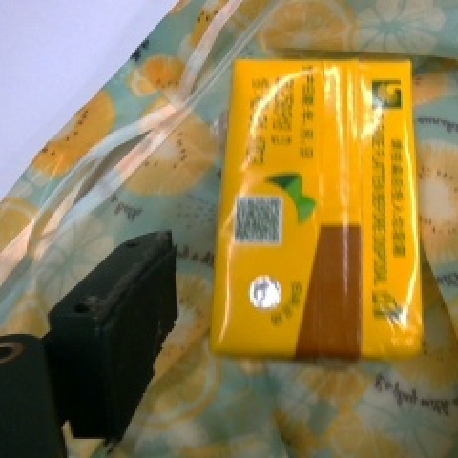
[request] Would a 0.07 m slot accommodate the yellow packet widthwise? Answer yes or no.
[reply] yes
[request] Before I go further, how long is the yellow packet in metres? A rough figure will do.
[reply] about 0.06 m
[request] Work out how far the yellow packet is from the camera's viewpoint. (Unit: metres) A rough figure will do.
[reply] about 0.08 m
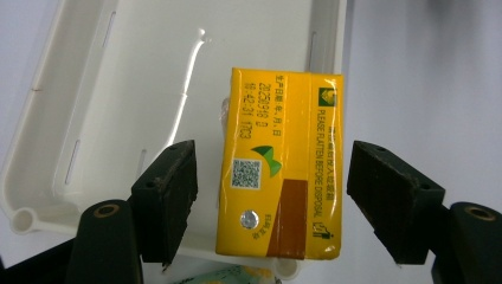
[request] Would a 0.091 m slot accommodate the yellow carton widthwise? Answer yes or no.
[reply] yes
[request] Before I go further, how long is the yellow carton in metres? A rough figure will do.
[reply] about 0.06 m
[request] Work out how far the yellow carton is from the camera's viewpoint. (Unit: metres) A rough figure will do.
[reply] about 0.09 m
